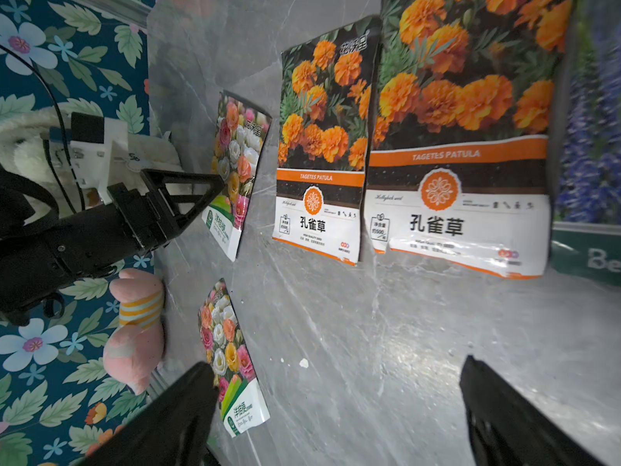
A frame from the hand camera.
With respect to the picture, does the marigold packet at (456,199) head down or up to reach the rose packet at (241,405)?
down
which way should the gripper go, right or left, to line up with the white fluffy plush toy?
left
In the picture, would the marigold packet at (456,199) be moved right or left to get to the rose packet at (241,405)?
left
With the marigold packet at (456,199) as the destination, does the rose packet at (241,405) travel closer to the camera or farther from the camera?
closer
